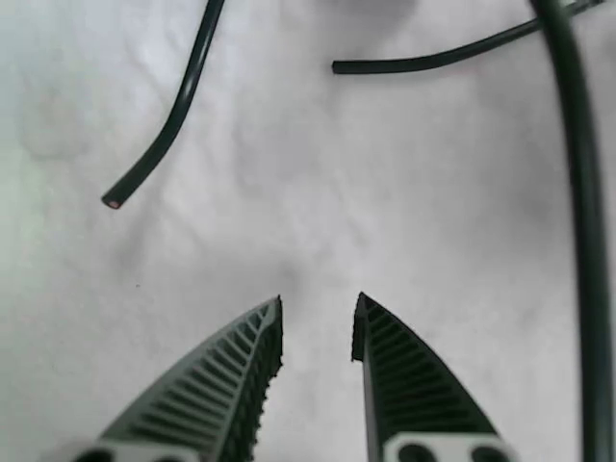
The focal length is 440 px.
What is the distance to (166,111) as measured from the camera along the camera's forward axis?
143 mm

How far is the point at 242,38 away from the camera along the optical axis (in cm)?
13.7

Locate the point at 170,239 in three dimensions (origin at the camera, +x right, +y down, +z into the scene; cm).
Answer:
(-4.3, 0.4, 14.8)

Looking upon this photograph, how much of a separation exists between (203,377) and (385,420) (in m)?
0.039

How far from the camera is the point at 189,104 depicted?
5.52 inches

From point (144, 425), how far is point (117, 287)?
78mm

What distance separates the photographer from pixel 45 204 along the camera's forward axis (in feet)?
0.500

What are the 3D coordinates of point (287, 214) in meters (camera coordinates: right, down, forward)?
(-0.004, -0.004, 0.142)

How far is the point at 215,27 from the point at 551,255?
0.125 metres

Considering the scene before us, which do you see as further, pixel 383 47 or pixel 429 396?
pixel 383 47

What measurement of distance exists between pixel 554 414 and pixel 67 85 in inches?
7.55

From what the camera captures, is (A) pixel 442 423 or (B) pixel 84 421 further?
(B) pixel 84 421

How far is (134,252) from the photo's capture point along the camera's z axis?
0.492 feet

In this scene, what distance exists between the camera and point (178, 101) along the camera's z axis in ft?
0.455

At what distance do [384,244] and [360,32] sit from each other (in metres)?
0.065

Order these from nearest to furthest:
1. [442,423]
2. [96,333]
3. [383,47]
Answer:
[442,423], [383,47], [96,333]

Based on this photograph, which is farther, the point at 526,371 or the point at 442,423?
the point at 526,371

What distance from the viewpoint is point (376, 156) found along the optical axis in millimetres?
136

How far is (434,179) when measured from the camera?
13.5 centimetres

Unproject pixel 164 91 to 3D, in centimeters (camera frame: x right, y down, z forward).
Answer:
(-4.4, -4.4, 14.2)

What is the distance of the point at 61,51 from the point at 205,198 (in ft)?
0.225

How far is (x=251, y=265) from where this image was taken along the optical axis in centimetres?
14.5

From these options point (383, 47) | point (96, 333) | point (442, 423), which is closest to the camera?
point (442, 423)
